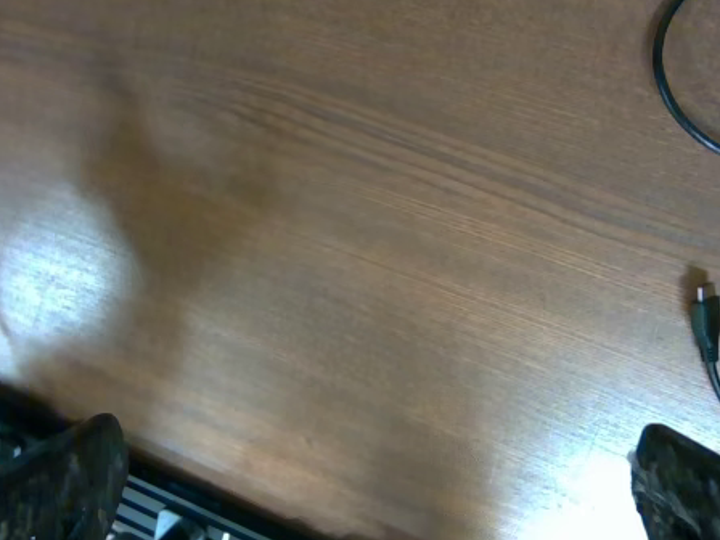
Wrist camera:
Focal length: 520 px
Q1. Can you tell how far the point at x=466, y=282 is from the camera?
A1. 14.8 in.

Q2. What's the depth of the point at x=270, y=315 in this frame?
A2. 16.8 in.

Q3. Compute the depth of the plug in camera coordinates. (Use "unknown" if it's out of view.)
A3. 12.9 in.

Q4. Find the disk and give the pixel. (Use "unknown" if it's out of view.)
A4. unknown

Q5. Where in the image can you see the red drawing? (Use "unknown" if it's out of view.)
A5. unknown

